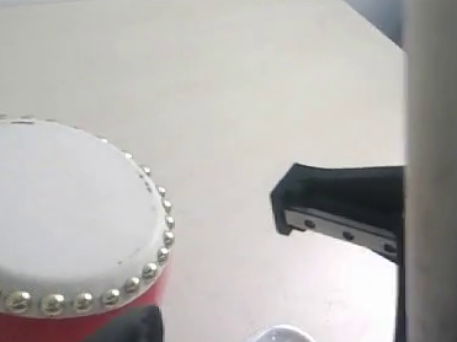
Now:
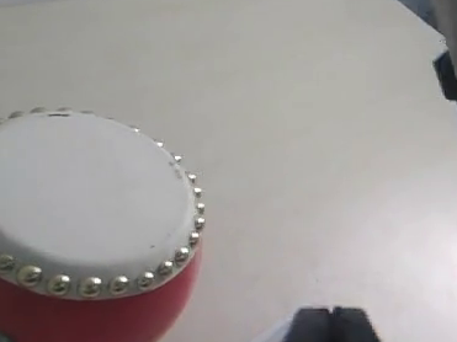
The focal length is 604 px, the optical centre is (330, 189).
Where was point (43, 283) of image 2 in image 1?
[1, 300]
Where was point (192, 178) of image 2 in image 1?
[162, 192]
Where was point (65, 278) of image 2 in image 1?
[26, 295]
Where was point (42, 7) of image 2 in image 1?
[4, 11]
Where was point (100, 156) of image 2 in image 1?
[65, 167]
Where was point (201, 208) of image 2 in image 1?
[171, 223]
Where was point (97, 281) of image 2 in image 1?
[60, 298]
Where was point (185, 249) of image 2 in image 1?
[153, 265]
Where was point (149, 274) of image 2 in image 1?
[115, 292]
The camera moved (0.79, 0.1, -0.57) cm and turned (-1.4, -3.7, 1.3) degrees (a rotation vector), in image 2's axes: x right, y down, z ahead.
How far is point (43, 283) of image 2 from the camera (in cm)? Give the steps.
In image 1: (1, 300)
Lens distortion: too large to triangulate
Depth by eye ≈ 27.6 cm
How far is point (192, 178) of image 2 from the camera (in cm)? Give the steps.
In image 1: (162, 192)
Lens distortion: small
With the camera's turn undone = (162, 192) rotated by (1.4, 3.7, -1.3) degrees = (203, 181)
Parallax in x = 203 − 192 = 11 px
Pixels from centre = 203 − 330 = -127 px
Depth = (focal length × move right − pixels from centre × move ahead) / parallax = (604 × 0.79 − (-127) × (-0.57)) / 11 = (477.16 − 72.39) / 11 = 404.77 / 11 = 36.8 cm
